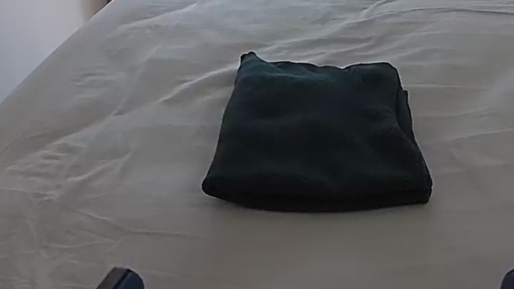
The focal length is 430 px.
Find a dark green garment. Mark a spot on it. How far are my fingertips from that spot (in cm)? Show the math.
Where the fingertips would meet: pixel (325, 261), depth ≈ 12.9 cm
Dark green garment: pixel (310, 136), depth ≈ 49.7 cm
Ahead = object depth - fingertip depth = 49.7 - 12.9 = 36.8 cm
Right of the fingertips ≈ -1.4 cm
Down from the fingertips ≈ -4.4 cm
Distance = √(ahead² + right² + down²) = √(36.8² + (-1.4)² + (-4.4)²) = 37.1 cm
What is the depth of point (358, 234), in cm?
42.4
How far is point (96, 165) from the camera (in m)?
0.53
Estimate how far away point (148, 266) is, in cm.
39.4
